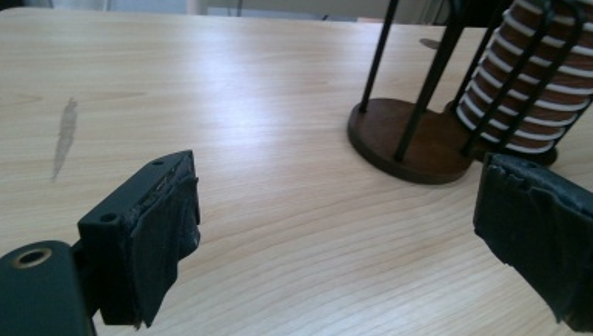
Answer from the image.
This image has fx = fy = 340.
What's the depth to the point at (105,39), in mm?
Somewhere near 343 mm.
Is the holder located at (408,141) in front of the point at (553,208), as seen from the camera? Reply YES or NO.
NO
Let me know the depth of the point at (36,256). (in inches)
Roughly 2.5 in.
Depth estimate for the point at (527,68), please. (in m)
Somewhere near 0.243 m.
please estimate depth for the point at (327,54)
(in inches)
Maybe 16.2 in.
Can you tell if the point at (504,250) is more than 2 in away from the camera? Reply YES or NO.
YES
